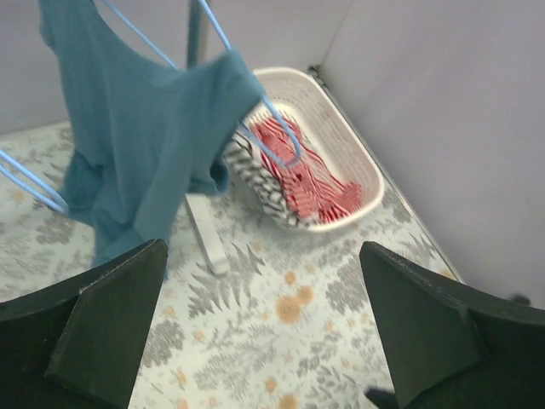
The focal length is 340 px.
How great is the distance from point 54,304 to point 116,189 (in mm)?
485

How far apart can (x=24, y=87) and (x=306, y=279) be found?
568 mm

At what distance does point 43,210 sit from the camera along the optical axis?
524mm

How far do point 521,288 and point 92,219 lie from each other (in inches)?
31.81

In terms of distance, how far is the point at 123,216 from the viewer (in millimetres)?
503

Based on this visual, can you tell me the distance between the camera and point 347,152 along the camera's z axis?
69.5 centimetres

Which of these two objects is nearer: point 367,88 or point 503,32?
point 503,32

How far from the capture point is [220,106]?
249 millimetres

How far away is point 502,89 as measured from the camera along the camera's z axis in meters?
0.57

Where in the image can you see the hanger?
[284, 123]

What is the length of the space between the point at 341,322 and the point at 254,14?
600mm

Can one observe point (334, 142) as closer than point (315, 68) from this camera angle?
Yes

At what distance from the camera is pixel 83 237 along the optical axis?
1.719 ft

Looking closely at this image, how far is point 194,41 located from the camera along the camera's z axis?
35.1cm

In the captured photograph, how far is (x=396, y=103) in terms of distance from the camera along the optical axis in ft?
2.44

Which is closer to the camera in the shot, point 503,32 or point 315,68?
point 503,32

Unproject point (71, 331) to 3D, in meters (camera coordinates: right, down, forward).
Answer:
(-0.046, 0.030, 0.079)

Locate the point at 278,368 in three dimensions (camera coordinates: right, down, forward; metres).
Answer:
(0.021, 0.252, 0.521)
